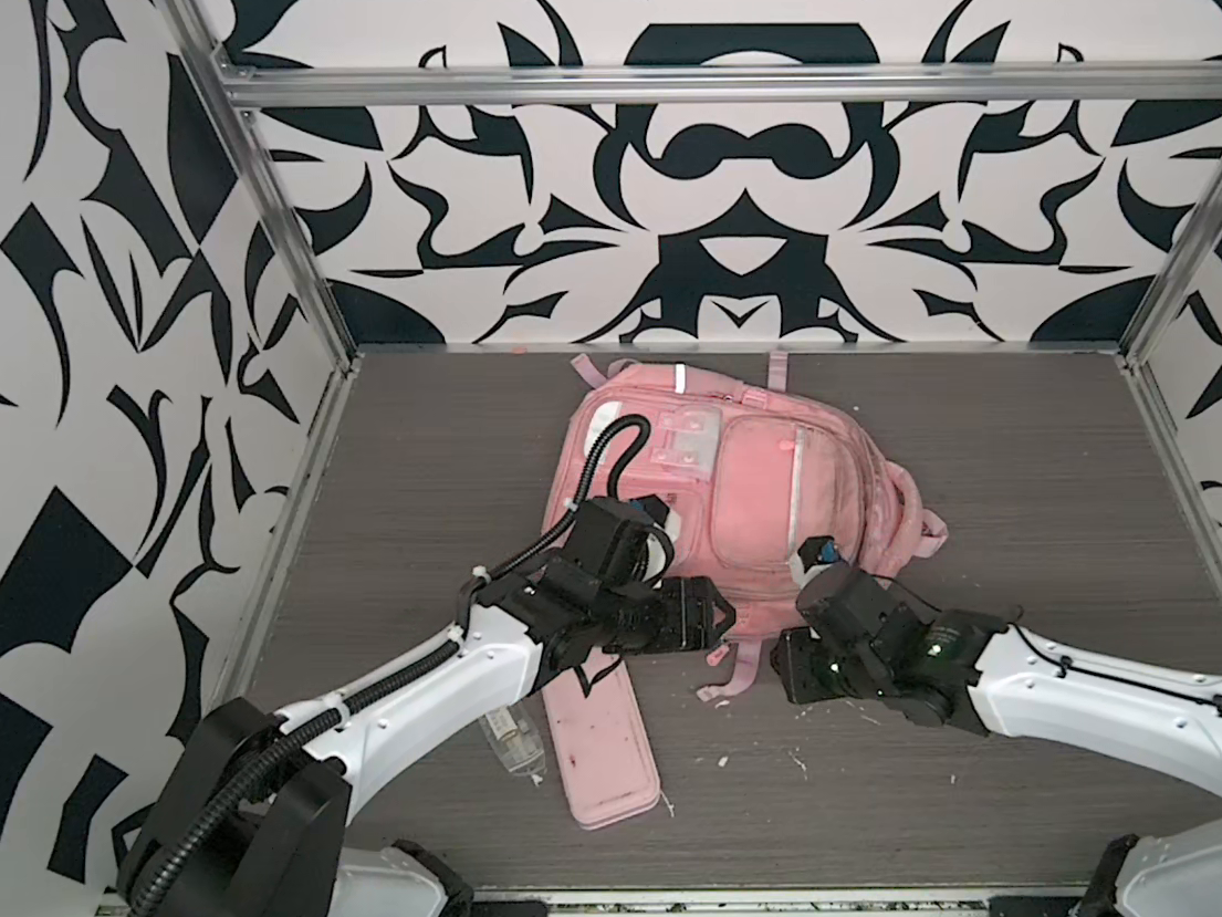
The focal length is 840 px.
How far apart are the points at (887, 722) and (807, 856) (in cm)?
16.2
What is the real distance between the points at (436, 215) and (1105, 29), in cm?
83.5
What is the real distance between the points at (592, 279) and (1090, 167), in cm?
67.2
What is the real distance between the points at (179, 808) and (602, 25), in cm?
82.7
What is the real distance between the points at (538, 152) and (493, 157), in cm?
5.7
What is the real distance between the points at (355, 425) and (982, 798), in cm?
93.4
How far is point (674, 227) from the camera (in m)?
1.130
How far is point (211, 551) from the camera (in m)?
0.967
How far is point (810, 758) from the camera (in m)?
0.867
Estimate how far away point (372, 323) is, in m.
1.251
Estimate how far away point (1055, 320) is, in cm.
125.4
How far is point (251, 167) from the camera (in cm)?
102.3
